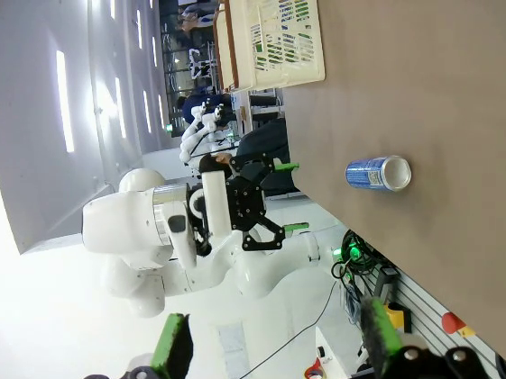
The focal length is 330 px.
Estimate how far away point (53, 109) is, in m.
2.34
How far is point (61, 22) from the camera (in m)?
2.29
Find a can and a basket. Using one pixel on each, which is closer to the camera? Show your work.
Can: at (386, 173), depth ~ 46.4 cm
Basket: at (268, 40), depth ~ 61.6 cm
Depths: 46.4 < 61.6
Closer: can
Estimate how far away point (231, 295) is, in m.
2.10
